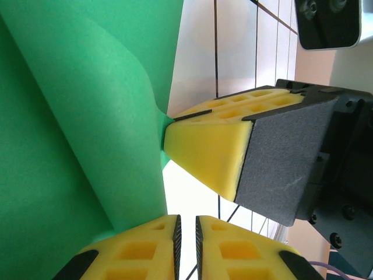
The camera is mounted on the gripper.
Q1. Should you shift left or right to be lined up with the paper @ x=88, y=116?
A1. I'm going with left.

